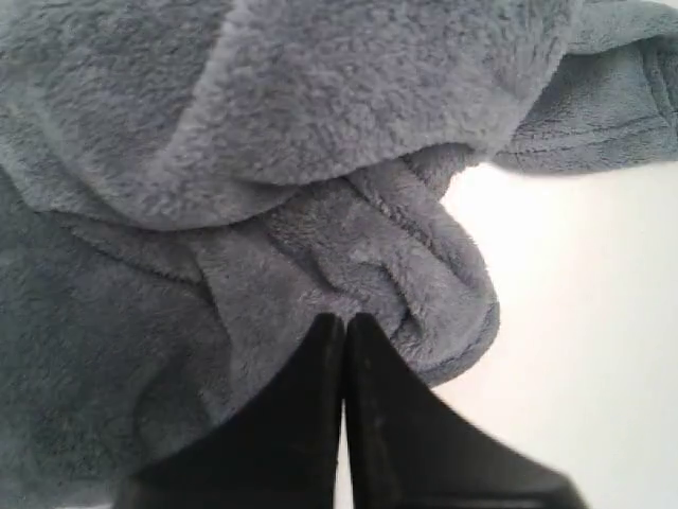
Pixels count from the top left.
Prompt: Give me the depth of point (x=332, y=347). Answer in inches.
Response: Around 4in.

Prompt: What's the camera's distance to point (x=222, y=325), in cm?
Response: Looks like 22cm.

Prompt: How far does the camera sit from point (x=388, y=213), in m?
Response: The depth is 0.20m.

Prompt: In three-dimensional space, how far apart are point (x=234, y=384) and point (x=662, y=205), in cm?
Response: Straight line: 20cm.

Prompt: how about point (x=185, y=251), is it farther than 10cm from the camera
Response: Yes

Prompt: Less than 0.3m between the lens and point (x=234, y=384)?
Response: Yes

